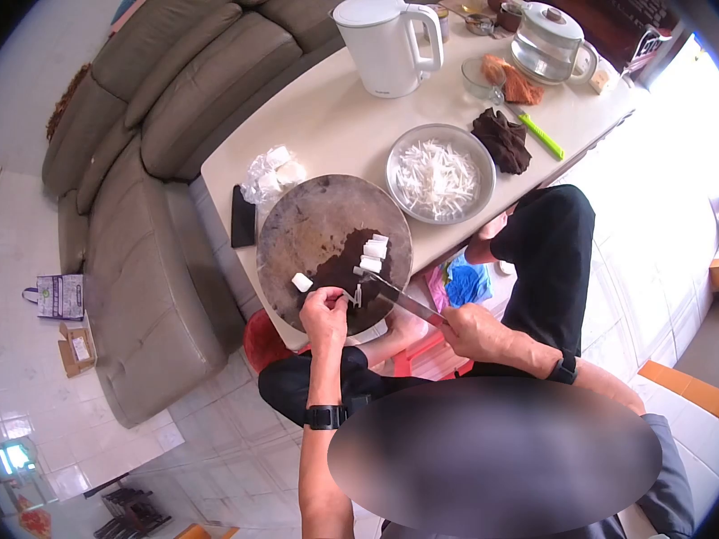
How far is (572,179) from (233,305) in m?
1.516

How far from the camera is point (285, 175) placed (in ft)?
1.776

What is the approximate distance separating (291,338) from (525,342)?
1.446 ft

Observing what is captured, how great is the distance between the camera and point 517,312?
39.8 centimetres

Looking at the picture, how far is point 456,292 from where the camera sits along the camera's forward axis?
0.913 m

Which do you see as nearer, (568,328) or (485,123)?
(568,328)

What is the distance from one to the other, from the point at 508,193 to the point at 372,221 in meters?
0.273

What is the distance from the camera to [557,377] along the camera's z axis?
265 mm

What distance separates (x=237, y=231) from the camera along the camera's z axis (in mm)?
611

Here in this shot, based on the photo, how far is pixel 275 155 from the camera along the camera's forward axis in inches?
20.66

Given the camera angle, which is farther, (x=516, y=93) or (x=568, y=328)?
(x=516, y=93)

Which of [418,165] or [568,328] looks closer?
[568,328]

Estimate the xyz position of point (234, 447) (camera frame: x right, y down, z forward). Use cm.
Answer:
(-69.3, 97.8, 118.1)

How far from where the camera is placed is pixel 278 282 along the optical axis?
53.9cm

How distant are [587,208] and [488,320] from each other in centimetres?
26.5

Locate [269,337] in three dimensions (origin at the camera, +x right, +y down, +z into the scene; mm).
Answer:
(-311, 233, 898)

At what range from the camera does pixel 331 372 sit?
0.376m

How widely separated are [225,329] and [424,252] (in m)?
0.814

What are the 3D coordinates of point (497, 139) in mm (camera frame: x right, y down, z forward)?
(269, -256, 447)

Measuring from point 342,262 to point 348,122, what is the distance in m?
0.326

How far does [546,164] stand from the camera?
44.6 cm
